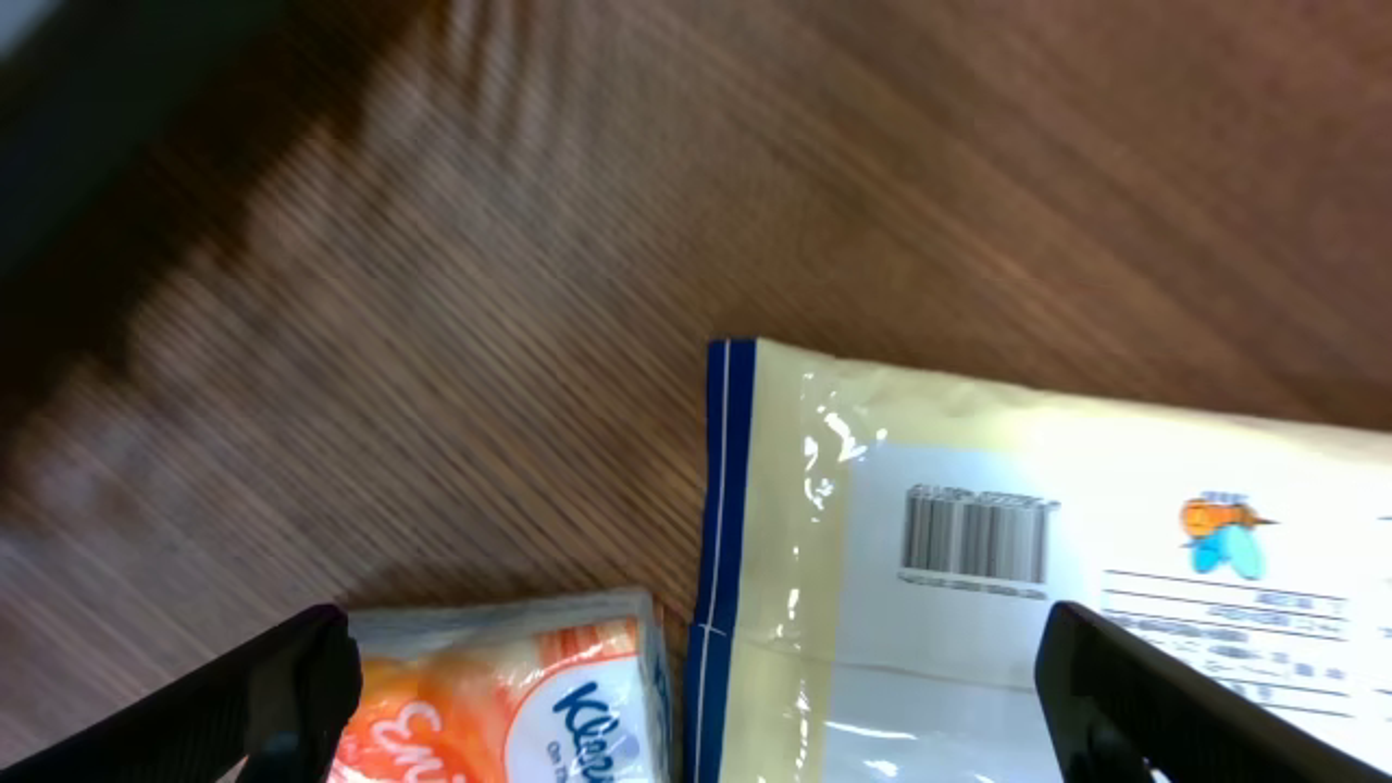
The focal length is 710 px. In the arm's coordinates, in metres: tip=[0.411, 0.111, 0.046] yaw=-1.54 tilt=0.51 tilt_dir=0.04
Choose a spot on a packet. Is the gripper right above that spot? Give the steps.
Packet: pixel (936, 501)
Spot straight below the gripper: (692, 563)
Gap right in the image ≈ 0.049 m
Gap up in the image ≈ 0.016 m
Image right, in the arm's axes = (cos(yaw), sin(yaw)) = (cos(-1.54), sin(-1.54)) = (0.031, -1.000)
Image up, in the arm's axes = (-sin(yaw), cos(yaw)) = (1.000, 0.031)
Move = gap right · image right + gap up · image up = 0.049 · (0.031, -1.000) + 0.016 · (1.000, 0.031) = (0.018, -0.049) m
New position = tip + move = (0.411, 0.111) + (0.018, -0.049) = (0.429, 0.062) m
Distance to move = √(0.018² + (-0.049)²) = 0.052 m
Lined up (within 0.02 m)? 0.052 ≥ 0.02, so no
